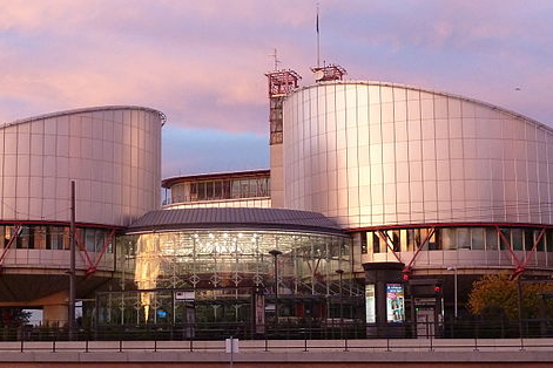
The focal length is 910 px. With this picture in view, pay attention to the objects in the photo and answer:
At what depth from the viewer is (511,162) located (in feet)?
260

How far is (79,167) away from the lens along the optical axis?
76.5m

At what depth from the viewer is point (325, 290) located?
74746 mm

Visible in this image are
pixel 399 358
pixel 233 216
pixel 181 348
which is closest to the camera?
pixel 399 358

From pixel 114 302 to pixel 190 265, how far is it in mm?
16600

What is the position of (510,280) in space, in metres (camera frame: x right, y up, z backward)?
(17.06, -7.11, -67.62)

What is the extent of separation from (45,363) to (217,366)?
693cm

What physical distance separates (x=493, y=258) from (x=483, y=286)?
11738 mm

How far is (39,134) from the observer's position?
75.4 metres

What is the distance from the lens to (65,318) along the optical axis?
7725 cm

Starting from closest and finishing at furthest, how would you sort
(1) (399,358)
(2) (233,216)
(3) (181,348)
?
(1) (399,358) < (3) (181,348) < (2) (233,216)

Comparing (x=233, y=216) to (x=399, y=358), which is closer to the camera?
(x=399, y=358)

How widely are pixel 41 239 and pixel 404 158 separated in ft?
103

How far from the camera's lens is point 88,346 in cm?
3770

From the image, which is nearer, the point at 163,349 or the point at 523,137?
the point at 163,349

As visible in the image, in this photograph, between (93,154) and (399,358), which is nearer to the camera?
(399,358)

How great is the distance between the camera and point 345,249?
78878 millimetres

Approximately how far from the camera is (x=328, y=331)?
1553 inches

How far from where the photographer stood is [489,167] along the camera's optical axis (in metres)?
78.4

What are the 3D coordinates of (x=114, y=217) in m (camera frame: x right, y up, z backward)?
(-13.87, -2.86, -77.64)

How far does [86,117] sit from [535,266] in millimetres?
39933

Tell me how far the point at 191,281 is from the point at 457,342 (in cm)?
3975

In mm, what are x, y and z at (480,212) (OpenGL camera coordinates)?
(17046, -2433, -77428)
